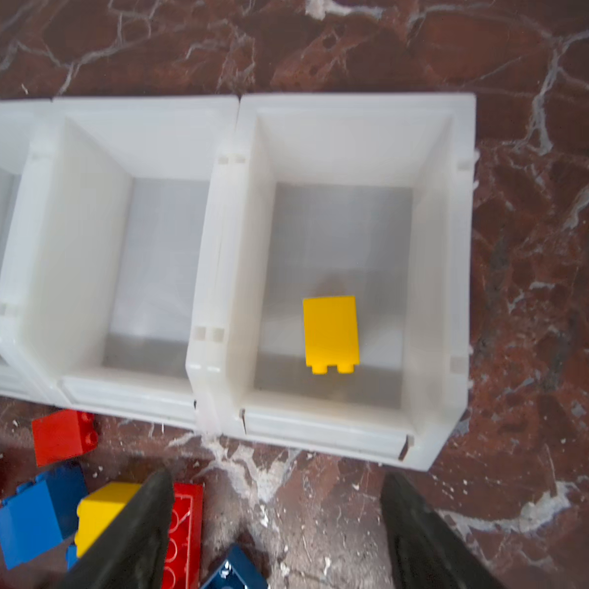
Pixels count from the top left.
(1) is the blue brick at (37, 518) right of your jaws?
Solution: No.
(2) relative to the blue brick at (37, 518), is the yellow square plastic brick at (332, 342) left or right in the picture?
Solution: Right.
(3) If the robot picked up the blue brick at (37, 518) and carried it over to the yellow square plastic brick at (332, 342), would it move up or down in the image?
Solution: Up.
